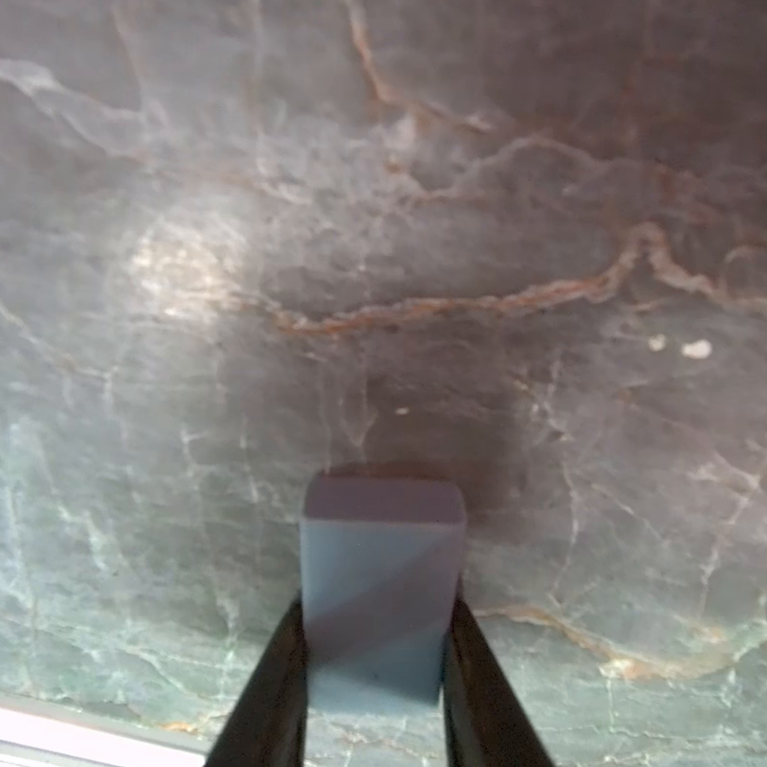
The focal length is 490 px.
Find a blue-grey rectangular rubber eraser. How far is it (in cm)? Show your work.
Location: (382, 530)
Edge pixels: (302, 592), (455, 599)
Size in pixels = √((455 - 302)² + (599 - 592)²) = 153 px
Real size ≈ 2.5 cm
Distance from the camera = focal length × real size / size in pixels = 490 × 2.5 / 153 = 8.0 cm
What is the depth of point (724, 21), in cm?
5.5
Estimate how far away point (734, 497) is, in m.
0.08
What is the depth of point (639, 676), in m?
0.10
